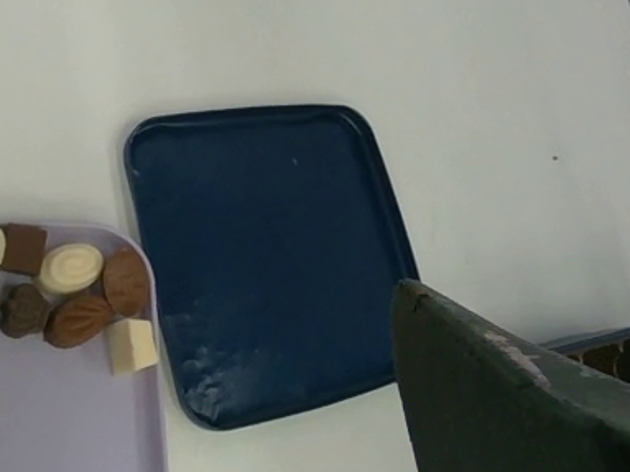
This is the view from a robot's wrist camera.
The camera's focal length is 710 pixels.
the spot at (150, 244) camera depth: 15.7 in.
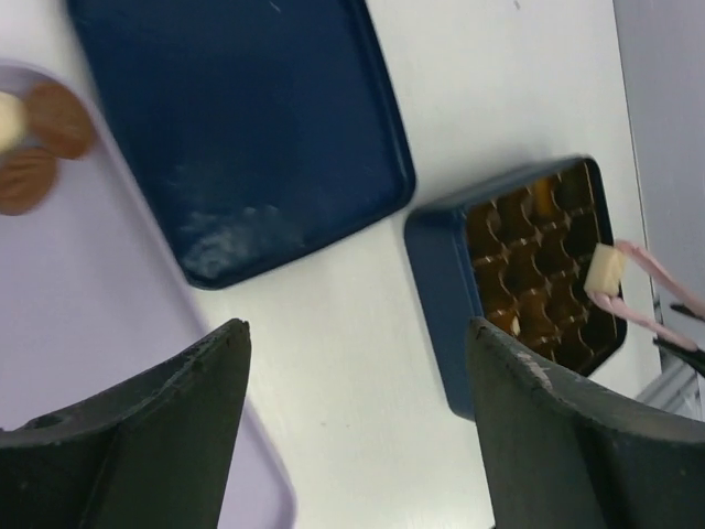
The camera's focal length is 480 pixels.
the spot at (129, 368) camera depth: 10.1 in.
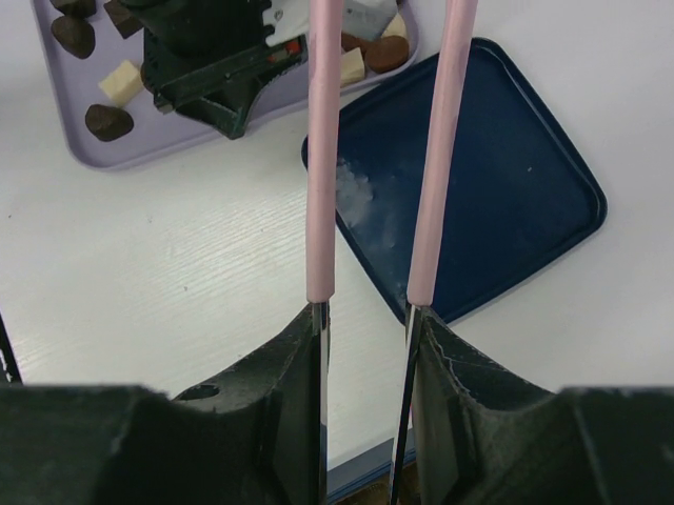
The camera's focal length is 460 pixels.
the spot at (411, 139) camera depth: 14.3 in.
